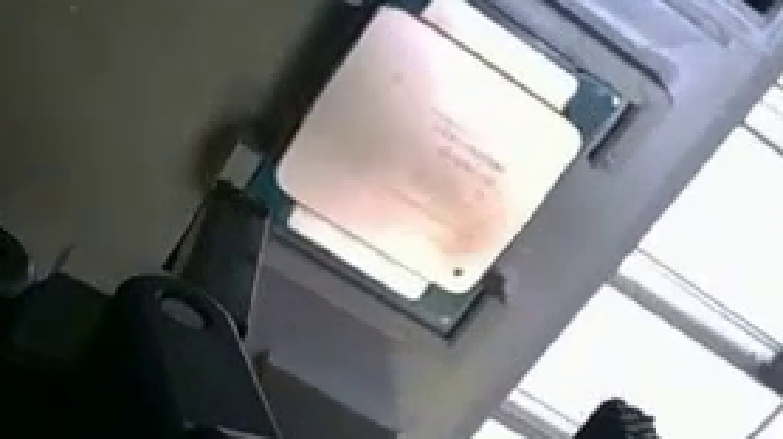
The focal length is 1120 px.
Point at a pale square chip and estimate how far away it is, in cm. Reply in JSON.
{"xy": [426, 156], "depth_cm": 18.9}
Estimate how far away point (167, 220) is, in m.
0.211
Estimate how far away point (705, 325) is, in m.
0.232
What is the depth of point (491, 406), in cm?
23.4
